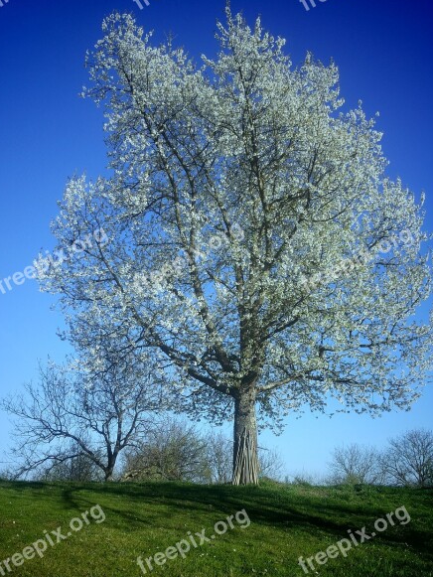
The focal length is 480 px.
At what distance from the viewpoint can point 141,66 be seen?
23167mm

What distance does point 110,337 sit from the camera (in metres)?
22.4

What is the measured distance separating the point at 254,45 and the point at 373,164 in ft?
28.1

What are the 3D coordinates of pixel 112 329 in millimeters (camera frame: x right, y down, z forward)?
(-4809, 1887, 22234)

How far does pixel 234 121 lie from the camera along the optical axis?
911 inches

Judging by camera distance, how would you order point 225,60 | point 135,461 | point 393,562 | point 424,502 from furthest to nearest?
point 135,461, point 225,60, point 424,502, point 393,562

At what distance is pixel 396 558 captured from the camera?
37.4ft

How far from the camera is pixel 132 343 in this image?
21.9 meters

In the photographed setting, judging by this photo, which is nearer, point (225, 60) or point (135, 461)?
point (225, 60)

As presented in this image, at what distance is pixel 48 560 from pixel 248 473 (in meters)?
12.3

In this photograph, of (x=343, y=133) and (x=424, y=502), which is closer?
(x=424, y=502)

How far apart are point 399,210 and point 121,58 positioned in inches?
618

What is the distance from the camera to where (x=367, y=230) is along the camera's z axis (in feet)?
79.7

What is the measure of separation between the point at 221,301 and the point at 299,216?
5.53 metres

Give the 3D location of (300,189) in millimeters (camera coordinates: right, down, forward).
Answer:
(4061, -4806, 23258)

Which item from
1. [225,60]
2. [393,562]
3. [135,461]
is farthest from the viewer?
[135,461]

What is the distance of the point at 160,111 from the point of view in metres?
23.6

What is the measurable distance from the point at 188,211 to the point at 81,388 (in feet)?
68.1

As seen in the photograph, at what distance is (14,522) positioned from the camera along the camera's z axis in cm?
1383

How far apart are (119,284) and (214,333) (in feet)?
18.3

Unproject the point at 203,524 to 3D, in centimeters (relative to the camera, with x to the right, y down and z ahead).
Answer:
(-39, 690, 1399)

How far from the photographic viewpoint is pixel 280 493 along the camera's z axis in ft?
63.4
